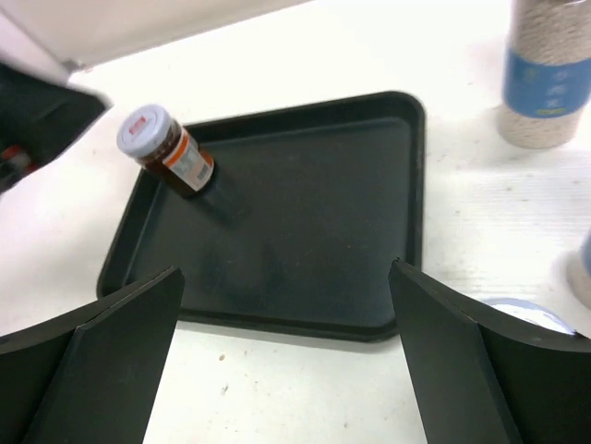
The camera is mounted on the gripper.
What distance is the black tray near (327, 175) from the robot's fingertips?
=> About 234 mm.
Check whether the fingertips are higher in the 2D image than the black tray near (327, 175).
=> No.
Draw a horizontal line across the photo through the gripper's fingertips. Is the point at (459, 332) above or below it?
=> Below.
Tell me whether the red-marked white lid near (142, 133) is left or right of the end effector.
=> Left.
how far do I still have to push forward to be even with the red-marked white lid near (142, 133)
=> About 222 mm.
